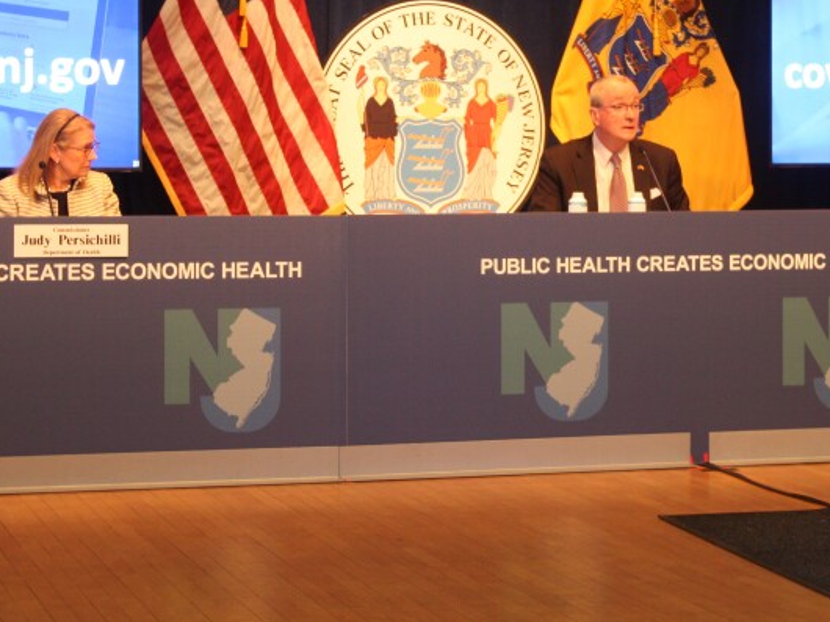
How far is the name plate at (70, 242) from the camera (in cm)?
587.1
